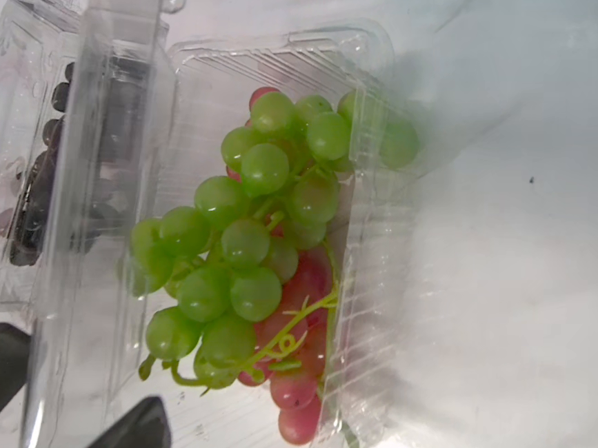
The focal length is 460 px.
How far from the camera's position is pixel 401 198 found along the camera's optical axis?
197 millimetres

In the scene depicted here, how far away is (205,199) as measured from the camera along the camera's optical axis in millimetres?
192

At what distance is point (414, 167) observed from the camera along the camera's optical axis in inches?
7.56

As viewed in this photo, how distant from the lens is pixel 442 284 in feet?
0.599

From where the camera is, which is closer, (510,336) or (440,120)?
(510,336)

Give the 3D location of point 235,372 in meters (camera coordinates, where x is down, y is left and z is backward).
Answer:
(0.049, 0.020, -0.181)

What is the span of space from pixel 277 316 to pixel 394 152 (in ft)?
0.251

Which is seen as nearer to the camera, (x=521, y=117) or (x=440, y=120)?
(x=521, y=117)

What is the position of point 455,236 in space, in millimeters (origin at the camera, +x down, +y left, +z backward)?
(5, -63, -178)

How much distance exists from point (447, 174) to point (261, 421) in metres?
0.154

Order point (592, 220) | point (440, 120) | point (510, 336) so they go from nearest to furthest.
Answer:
1. point (592, 220)
2. point (510, 336)
3. point (440, 120)

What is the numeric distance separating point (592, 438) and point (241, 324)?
0.408ft

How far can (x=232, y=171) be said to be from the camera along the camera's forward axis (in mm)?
208

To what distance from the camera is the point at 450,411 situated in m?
0.180

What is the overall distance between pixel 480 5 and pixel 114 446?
175 millimetres

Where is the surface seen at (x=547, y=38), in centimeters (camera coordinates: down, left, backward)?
(-6.4, -9.2, -15.1)

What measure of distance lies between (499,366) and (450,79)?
0.350 feet

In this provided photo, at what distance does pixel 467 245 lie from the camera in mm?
174

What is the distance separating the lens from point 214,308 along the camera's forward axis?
0.582 feet

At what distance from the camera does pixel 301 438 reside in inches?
7.81

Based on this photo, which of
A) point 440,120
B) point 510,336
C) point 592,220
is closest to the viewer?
point 592,220

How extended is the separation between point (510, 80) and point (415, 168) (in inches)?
2.04
